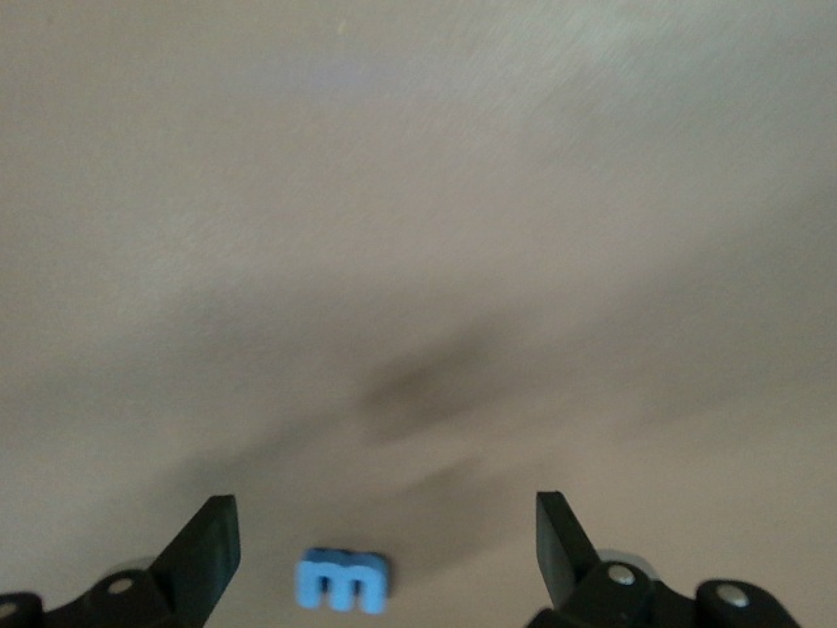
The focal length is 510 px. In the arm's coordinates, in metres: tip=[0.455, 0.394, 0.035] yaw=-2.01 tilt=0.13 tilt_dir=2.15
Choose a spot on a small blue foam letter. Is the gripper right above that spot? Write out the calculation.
Small blue foam letter: at (344, 581)
Where the gripper would land: (400, 442)
Gap right in the picture ≈ -0.024 m
Gap up in the picture ≈ -0.059 m
Picture right, in the arm's axes = (cos(yaw), sin(yaw)) = (cos(-2.01), sin(-2.01)) = (-0.425, -0.905)
Picture up, in the arm's axes = (-sin(yaw), cos(yaw)) = (0.905, -0.425)
Move = gap right × picture right + gap up × picture up = -0.024 × (-0.425, -0.905) + (-0.059) × (0.905, -0.425) = (-0.043, 0.047) m
Goal = tip + move = (0.455, 0.394) + (-0.043, 0.047) = (0.412, 0.441) m
Length of the move = √((-0.043)² + 0.047²) = 0.064 m
Lined up (within 0.02 m)? 0.064 ≥ 0.02, so no
